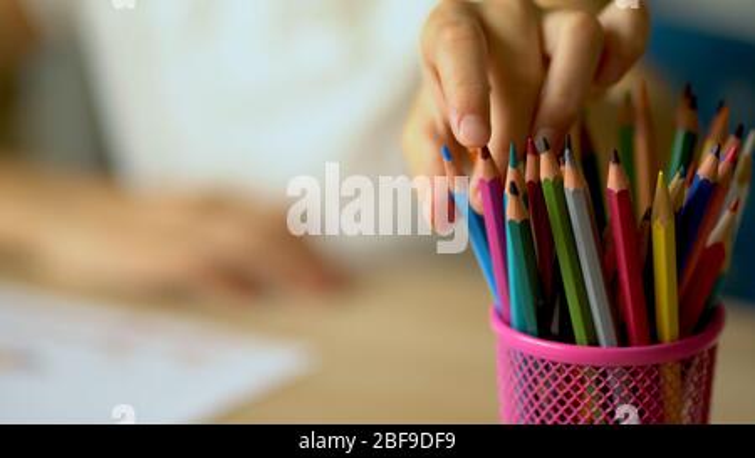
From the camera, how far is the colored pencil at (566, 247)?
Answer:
53.0cm
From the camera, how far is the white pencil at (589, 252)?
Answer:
52.9cm
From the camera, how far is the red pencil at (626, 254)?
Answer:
53.0cm
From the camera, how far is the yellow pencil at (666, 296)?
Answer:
54.1cm
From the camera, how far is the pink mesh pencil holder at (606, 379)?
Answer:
54.6cm
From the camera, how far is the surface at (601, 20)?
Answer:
57.2cm
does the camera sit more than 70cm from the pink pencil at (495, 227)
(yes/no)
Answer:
no
